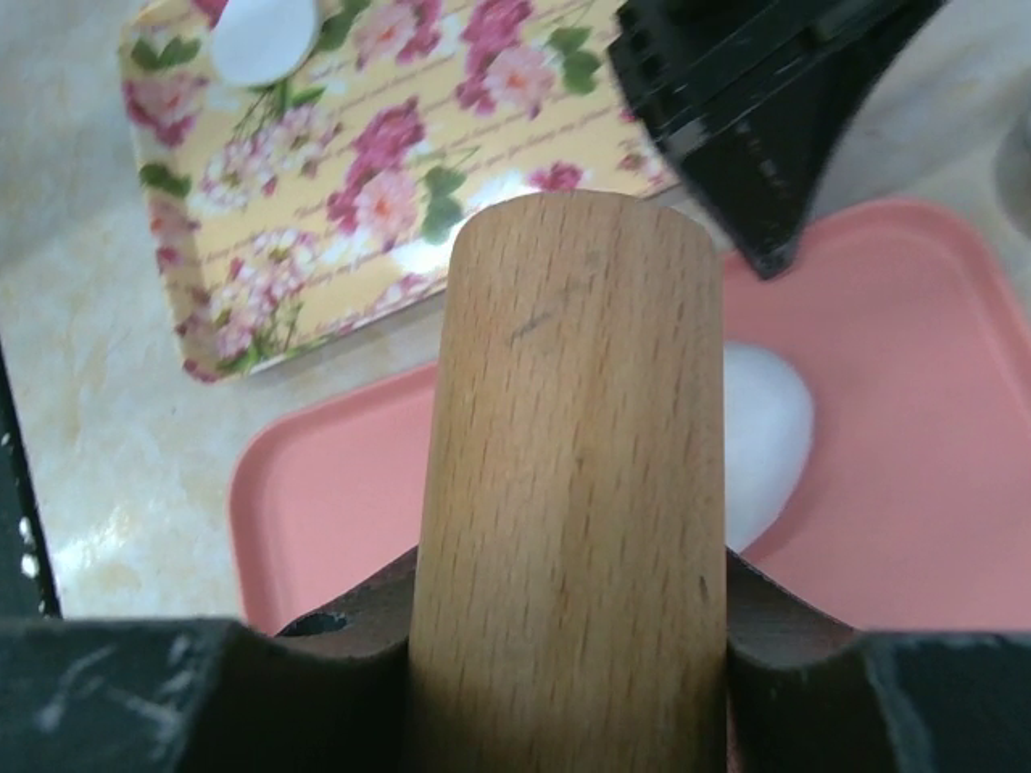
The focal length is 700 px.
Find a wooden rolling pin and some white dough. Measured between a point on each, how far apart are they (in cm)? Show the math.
Wooden rolling pin: pixel (569, 570), depth ≈ 6.8 cm
White dough: pixel (769, 406), depth ≈ 23.3 cm
Difference across the image ≈ 6.2 cm
Depth difference = 23.3 - 6.8 = 16.5 cm
Straight-line distance = √(difference across the image² + depth difference²) = √(6.2² + 16.5²) = 17.6 cm
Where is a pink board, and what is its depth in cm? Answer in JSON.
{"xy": [954, 527], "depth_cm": 23.7}
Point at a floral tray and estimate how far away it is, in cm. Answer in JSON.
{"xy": [318, 176], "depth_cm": 31.8}
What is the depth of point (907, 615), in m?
0.23
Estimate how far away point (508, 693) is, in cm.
6.5
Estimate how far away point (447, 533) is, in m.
0.07
